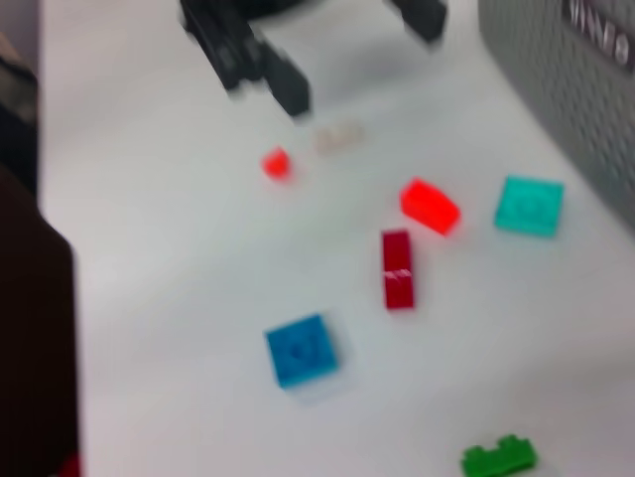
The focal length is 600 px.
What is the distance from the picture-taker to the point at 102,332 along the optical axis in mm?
364

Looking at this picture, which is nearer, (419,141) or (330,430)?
(330,430)

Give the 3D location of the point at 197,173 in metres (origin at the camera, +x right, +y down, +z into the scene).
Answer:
(-0.090, -0.049, 0.430)

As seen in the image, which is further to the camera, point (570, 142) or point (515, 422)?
point (570, 142)

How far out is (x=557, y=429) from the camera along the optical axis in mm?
277

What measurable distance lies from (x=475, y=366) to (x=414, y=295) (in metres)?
0.049

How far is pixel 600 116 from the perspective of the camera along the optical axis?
0.294 meters

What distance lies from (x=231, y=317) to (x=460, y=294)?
0.431 ft

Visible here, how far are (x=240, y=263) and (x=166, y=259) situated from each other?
0.052m

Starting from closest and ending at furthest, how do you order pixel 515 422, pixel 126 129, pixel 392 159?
pixel 515 422
pixel 392 159
pixel 126 129

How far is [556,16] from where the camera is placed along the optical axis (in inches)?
11.74

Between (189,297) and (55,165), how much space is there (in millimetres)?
188

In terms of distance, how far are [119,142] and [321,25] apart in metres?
0.190

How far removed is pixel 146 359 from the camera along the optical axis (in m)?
0.346

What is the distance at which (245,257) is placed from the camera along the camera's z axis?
14.79 inches

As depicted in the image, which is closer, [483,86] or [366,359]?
[366,359]

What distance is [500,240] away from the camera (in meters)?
0.343

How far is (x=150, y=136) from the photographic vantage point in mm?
466

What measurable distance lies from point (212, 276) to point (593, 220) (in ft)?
0.736

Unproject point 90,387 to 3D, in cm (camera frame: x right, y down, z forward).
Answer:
(-13.2, 8.2, 34.4)

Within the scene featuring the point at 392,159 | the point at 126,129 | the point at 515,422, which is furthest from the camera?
the point at 126,129

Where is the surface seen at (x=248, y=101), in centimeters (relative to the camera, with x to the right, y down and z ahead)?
(-5.8, -10.8, 46.4)

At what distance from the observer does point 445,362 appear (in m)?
0.307
